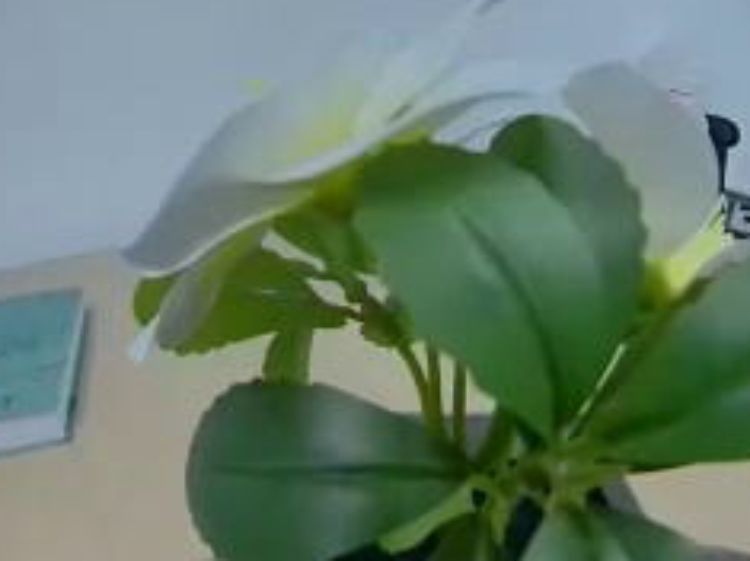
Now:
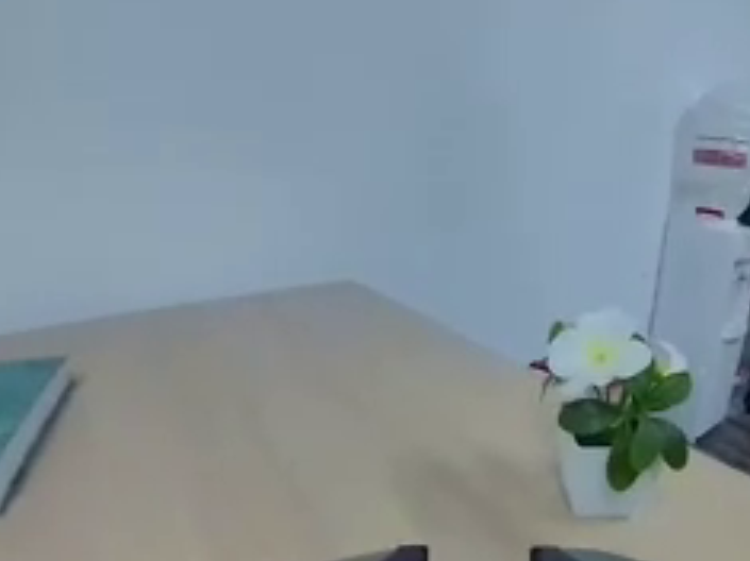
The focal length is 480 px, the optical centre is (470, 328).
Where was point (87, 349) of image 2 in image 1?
[96, 280]
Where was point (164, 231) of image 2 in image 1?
[147, 162]
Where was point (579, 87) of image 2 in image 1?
[542, 33]
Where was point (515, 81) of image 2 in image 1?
[485, 24]
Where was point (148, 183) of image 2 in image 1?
[131, 113]
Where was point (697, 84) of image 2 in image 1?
[648, 36]
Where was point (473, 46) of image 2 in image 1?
out of view
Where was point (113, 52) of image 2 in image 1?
out of view
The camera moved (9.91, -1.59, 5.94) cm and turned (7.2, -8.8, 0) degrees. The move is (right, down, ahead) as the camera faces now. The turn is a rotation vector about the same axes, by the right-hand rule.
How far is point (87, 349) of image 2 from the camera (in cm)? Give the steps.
Match in image 1: (96, 280)
Lens distortion: too large to triangulate
Depth ≈ 55.5 cm
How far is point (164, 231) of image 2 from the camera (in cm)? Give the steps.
Match in image 1: (147, 162)
Lens distortion: too large to triangulate
Depth ≈ 73.2 cm
